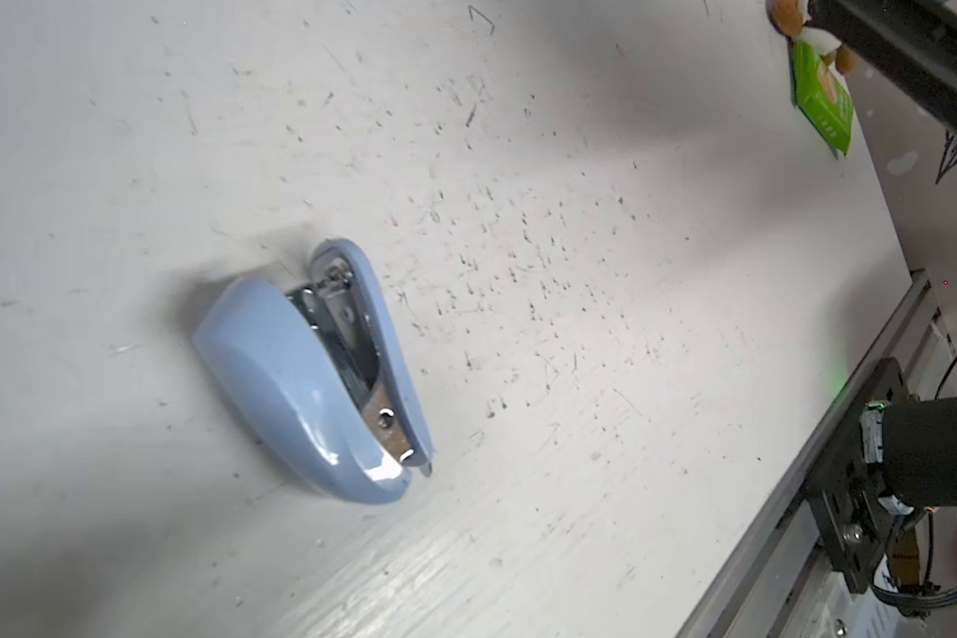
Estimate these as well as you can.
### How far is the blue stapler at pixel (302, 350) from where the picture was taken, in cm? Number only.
12.8

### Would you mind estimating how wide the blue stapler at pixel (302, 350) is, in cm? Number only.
3.8

